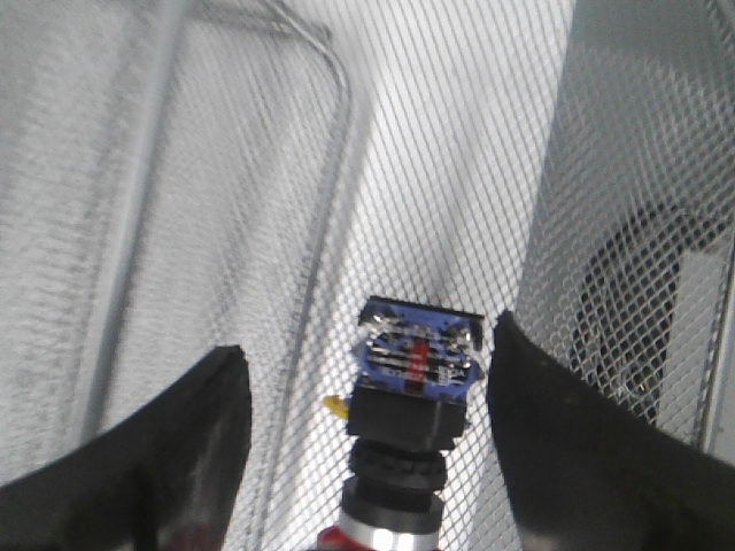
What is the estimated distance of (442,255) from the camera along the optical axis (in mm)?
271

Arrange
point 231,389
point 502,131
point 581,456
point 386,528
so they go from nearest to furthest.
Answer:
point 581,456, point 231,389, point 386,528, point 502,131

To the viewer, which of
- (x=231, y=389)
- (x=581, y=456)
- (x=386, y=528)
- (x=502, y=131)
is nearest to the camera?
(x=581, y=456)

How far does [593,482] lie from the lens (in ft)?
0.250

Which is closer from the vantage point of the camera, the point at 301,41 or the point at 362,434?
the point at 362,434

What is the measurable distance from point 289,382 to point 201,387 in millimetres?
188

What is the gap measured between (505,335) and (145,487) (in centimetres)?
7.2

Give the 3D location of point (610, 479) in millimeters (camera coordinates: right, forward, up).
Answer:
(31, 72, -29)

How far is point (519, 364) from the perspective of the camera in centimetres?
10.3

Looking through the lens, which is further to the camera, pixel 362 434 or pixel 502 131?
pixel 502 131

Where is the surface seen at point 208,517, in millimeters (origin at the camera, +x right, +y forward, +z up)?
(-25, 90, -42)

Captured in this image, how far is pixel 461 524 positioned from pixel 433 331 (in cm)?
15.7

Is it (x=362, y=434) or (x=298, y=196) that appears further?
(x=298, y=196)

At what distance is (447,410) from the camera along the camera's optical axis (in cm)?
15.3

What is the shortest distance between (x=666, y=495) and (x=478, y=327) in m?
0.097

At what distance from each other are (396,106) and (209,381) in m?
0.207

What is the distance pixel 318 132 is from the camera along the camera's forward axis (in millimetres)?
280

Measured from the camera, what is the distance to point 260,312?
0.278 m

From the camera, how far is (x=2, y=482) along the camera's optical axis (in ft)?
0.922

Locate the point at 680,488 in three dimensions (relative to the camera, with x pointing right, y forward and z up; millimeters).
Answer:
(35, 64, -27)

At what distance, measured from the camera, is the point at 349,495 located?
6.19 inches

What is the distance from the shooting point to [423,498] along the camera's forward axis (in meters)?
0.155
